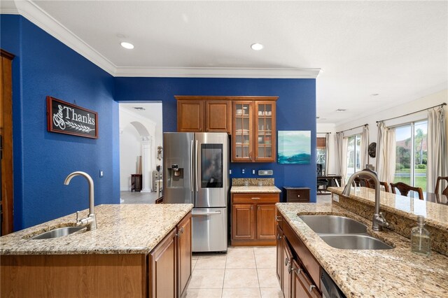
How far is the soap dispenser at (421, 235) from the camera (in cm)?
99.8
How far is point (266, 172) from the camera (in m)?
3.600
